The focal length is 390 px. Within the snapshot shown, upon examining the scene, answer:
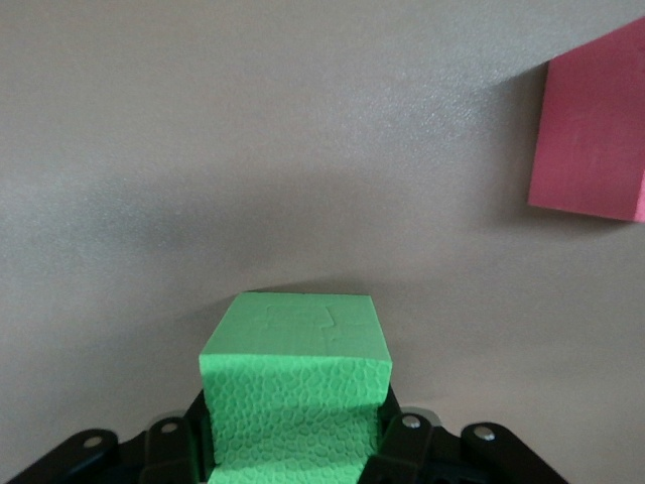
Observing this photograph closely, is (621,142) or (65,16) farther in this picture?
(65,16)

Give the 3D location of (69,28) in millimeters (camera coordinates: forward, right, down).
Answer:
(158, -105, -88)

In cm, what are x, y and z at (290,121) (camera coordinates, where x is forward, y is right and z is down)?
(16.5, -1.4, -5.2)

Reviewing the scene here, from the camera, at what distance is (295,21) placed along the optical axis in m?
0.158

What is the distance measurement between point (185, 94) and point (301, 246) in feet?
0.265

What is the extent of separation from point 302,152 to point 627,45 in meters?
0.117

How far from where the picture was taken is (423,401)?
19.0 cm

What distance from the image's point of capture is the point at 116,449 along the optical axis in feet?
0.353

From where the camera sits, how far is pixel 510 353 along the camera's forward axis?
0.608 feet

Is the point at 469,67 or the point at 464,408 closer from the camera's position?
the point at 469,67

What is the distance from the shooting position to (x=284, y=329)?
14.0 centimetres

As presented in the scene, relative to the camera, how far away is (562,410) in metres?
0.191

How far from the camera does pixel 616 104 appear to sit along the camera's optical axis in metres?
0.126

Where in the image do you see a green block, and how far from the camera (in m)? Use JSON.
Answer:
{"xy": [294, 388], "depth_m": 0.123}

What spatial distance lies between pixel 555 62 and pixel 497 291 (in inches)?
3.92

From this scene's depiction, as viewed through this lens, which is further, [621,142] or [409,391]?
[409,391]

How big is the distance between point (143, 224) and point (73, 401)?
0.097 metres

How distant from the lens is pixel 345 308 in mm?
163
